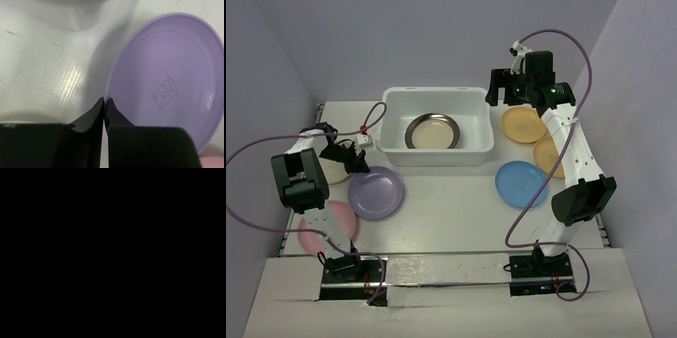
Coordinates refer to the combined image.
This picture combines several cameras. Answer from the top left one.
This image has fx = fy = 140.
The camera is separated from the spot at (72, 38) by 177 mm.
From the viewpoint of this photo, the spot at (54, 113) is 182 mm away.
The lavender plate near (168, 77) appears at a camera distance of 187 mm.
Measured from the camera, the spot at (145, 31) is 167 mm away.
